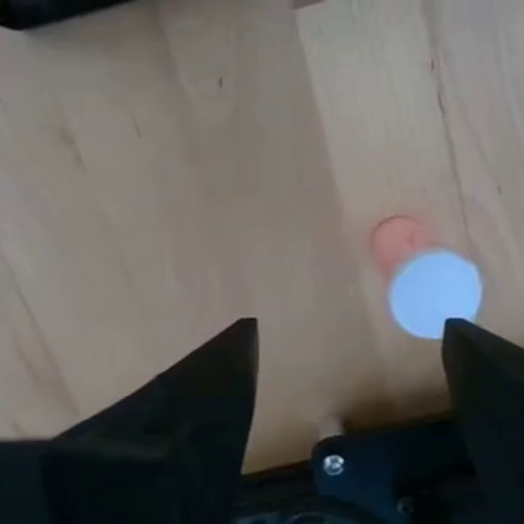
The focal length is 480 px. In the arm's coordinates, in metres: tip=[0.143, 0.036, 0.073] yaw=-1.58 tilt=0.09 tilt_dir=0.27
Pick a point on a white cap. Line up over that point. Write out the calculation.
White cap: at (435, 291)
Going straight down, the gripper lands at: (344, 244)
Gap right in the image ≈ 0.025 m
Gap up in the image ≈ 0.001 m
Image right, in the arm's axes = (cos(yaw), sin(yaw)) = (cos(-1.58), sin(-1.58)) = (-0.009, -1.000)
Image up, in the arm's axes = (-sin(yaw), cos(yaw)) = (1.000, -0.009)
Move = gap right × image right + gap up × image up = 0.025 × (-0.009, -1.000) + 0.001 × (1.000, -0.009) = (0.001, -0.025) m
Goal = tip + move = (0.143, 0.036) + (0.001, -0.025) = (0.144, 0.011) m
Distance to move = √(0.001² + (-0.025)²) = 0.025 m
Lined up to begin with (within 0.02 m)? 0.025 ≥ 0.02, so no
